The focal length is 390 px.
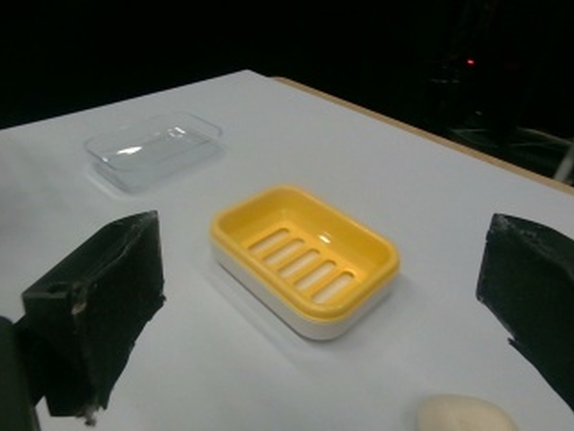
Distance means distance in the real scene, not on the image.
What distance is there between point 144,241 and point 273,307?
0.20 m

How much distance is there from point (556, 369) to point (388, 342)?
0.657 ft

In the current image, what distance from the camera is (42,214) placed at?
357mm

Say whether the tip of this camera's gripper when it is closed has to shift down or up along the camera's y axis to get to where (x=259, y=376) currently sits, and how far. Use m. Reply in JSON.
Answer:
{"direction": "down", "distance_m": 0.092}

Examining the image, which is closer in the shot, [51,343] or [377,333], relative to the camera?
[51,343]

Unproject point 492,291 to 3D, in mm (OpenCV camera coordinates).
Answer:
(46, 17, 89)

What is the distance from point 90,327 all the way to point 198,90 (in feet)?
2.03

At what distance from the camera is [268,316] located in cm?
27.5

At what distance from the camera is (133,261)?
2.96 inches

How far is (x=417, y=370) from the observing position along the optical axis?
0.809ft

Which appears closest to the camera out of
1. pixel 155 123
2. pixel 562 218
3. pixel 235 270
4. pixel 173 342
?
pixel 173 342

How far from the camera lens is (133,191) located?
0.39 metres

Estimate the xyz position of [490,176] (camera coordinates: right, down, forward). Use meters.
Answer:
(0.232, -0.044, 0.445)

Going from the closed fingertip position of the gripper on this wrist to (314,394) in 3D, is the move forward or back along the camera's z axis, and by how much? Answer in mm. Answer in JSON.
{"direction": "forward", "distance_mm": 119}

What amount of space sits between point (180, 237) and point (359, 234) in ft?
0.50

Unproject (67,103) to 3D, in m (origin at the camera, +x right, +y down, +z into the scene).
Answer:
(-0.370, -0.189, 0.647)

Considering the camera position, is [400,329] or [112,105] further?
[112,105]

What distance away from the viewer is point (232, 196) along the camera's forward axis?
0.39 m

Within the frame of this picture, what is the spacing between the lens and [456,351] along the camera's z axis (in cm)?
25.9

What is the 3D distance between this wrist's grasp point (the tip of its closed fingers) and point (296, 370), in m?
0.16

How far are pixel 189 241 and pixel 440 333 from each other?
0.21m

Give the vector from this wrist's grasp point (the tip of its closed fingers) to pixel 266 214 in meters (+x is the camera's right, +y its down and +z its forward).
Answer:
(-0.025, -0.007, 0.222)

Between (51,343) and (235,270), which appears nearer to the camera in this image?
(51,343)

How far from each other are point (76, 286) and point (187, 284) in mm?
243

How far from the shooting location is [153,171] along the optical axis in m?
0.42

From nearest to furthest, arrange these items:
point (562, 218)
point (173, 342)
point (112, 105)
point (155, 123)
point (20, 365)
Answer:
point (20, 365) → point (173, 342) → point (562, 218) → point (155, 123) → point (112, 105)

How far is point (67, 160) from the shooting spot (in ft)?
1.43
